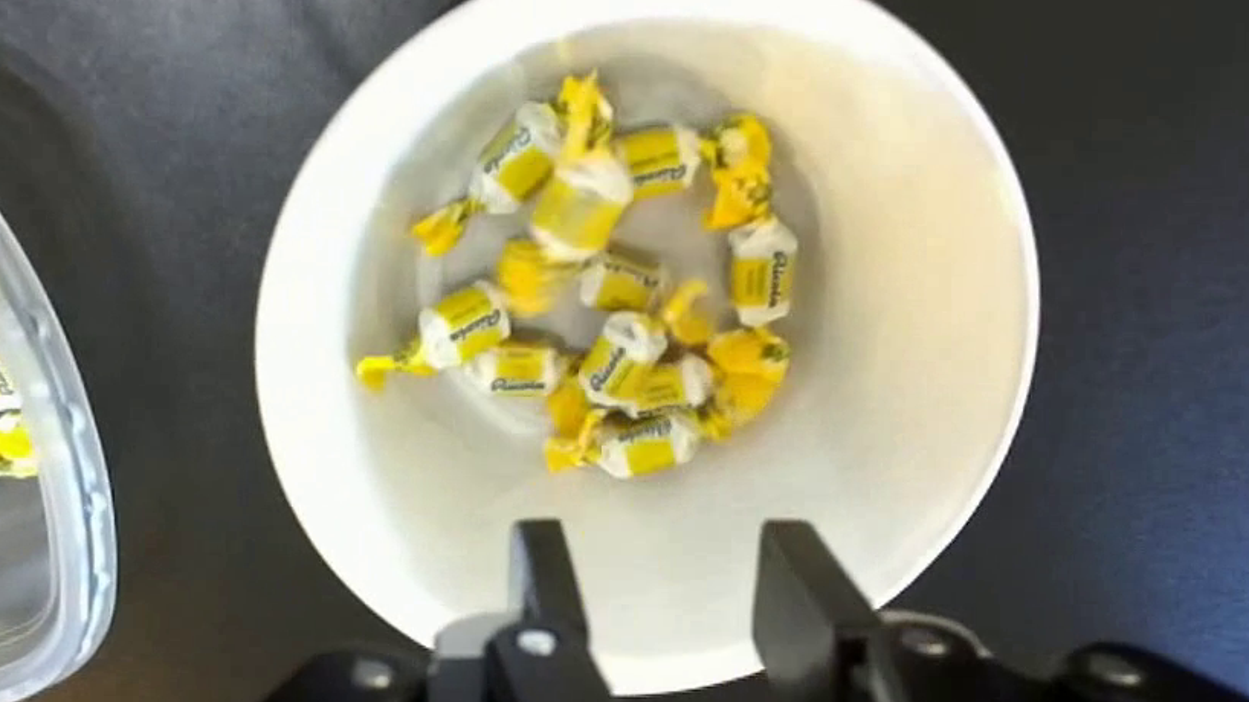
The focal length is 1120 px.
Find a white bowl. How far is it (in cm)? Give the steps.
Position in the image: (710, 31)
Edges: (279, 222), (1021, 408)
Span in the image = sqrt((1021 - 279)^2 + (408 - 222)^2) = 765 px
Real span: about 15.6 cm
Depth = focal length * real span / span in the image = 1120 * 15.6 / 765 = 22.8 cm
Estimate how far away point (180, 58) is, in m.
0.277
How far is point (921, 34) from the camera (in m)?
0.273
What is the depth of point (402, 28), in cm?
27.4
